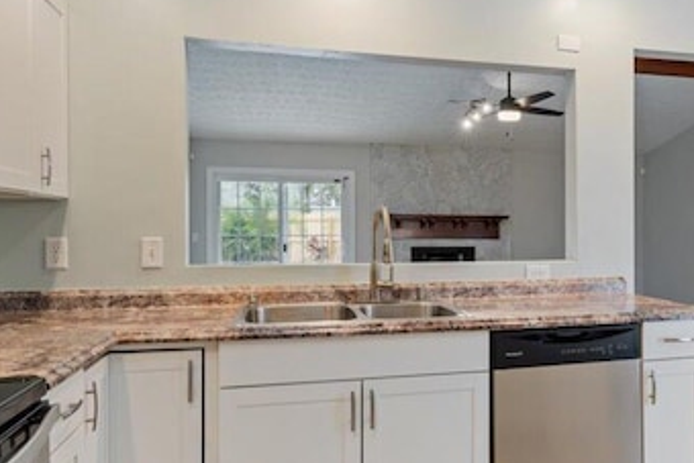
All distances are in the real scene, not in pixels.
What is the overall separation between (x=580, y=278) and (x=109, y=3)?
241 centimetres

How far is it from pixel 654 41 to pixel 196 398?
272 centimetres

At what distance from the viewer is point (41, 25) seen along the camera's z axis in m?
2.39

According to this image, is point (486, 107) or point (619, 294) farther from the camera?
point (486, 107)

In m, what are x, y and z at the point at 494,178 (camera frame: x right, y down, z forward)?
(2.15, -0.77, 8.66)

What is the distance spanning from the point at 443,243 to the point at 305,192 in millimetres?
2013

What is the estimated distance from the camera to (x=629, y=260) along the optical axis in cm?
297

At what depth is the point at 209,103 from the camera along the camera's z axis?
7.05 meters

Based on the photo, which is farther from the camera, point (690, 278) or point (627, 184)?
point (690, 278)

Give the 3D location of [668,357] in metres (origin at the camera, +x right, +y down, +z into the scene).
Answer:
(1.28, 0.51, 2.31)

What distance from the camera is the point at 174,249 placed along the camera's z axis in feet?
8.93

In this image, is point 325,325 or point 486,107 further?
point 486,107

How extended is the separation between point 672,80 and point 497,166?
108 inches

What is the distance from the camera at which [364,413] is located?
2.17m

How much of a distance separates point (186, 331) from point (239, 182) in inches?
246

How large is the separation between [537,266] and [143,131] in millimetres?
1855

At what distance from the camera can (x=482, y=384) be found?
222cm

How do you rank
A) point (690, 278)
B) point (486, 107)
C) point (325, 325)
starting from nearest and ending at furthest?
point (325, 325), point (486, 107), point (690, 278)

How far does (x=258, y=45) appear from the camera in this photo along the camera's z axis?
2.77 metres

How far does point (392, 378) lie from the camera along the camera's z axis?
2183 mm

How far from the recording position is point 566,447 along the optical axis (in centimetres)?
225

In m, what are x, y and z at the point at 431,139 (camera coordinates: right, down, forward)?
(1.17, -1.24, 8.22)

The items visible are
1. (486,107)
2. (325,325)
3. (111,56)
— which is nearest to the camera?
(325,325)
